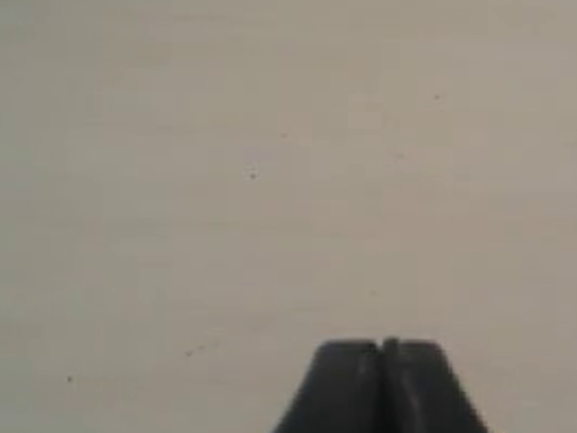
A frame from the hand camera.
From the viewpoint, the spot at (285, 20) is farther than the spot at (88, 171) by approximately 13cm.
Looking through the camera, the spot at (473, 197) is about 46cm away.
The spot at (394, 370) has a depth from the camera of 11cm.
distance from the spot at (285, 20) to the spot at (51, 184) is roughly 19cm
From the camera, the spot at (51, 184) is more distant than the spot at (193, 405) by 9cm.
